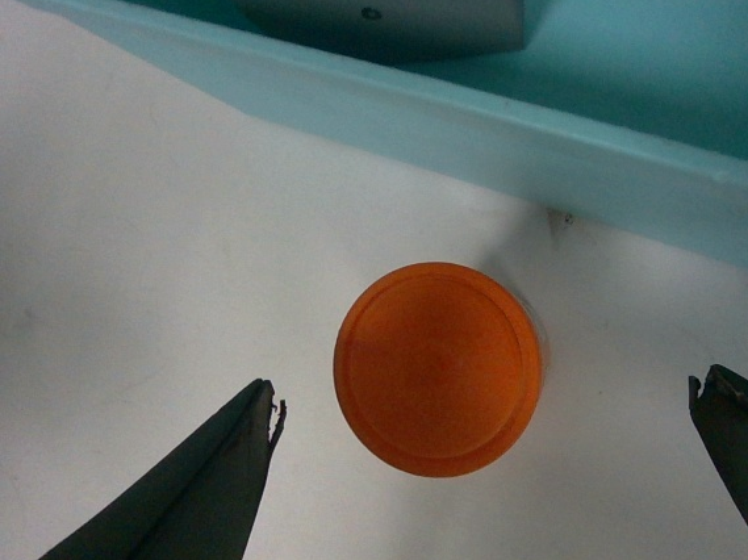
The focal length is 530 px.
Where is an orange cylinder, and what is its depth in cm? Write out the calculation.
Location: (437, 368)
Opposite edges: (348, 311), (525, 428)
Size in pixels = √((525 - 348)² + (428 - 311)²) = 212 px
Physical size ≈ 4.6 cm
Distance = focal length × physical size / size in pixels = 530 × 4.6 / 212 = 11.5 cm
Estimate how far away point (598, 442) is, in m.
0.18
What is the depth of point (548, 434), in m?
0.18
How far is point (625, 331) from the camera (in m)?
0.18
